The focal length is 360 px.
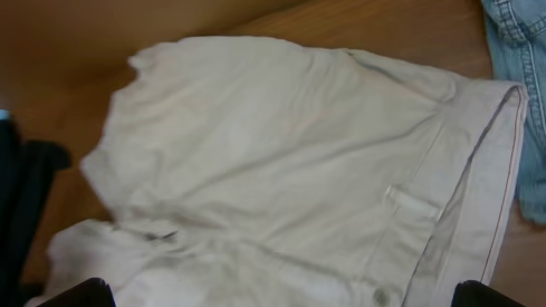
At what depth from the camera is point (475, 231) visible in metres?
0.326

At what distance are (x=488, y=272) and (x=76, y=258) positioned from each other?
543 millimetres

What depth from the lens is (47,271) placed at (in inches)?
22.23

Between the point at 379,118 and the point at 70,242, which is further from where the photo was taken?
the point at 70,242

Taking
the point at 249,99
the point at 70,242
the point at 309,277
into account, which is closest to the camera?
the point at 309,277

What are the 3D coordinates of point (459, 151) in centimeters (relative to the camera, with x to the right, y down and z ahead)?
(18.3, -0.2, 35.0)

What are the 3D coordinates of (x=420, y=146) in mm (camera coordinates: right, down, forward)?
(151, -7, 367)

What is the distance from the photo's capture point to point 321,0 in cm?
46.7

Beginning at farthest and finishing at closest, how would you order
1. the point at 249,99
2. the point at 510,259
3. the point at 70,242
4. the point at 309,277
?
the point at 70,242
the point at 249,99
the point at 309,277
the point at 510,259

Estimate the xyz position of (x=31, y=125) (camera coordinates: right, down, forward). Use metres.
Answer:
(-0.447, -0.051, 0.680)

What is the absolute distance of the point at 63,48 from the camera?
1.761 feet

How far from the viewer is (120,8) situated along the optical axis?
466 millimetres

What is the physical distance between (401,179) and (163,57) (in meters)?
0.399

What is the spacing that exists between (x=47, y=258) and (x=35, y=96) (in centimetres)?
30.4

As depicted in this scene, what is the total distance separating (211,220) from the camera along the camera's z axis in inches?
17.91

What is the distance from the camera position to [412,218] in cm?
35.3

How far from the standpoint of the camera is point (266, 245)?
41.4cm

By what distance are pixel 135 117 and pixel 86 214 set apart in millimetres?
167

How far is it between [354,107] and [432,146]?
0.312 ft

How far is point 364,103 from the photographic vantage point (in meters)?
0.406

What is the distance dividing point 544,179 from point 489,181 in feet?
0.147

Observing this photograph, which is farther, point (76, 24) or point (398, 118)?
point (76, 24)

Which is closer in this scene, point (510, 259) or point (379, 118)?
point (510, 259)
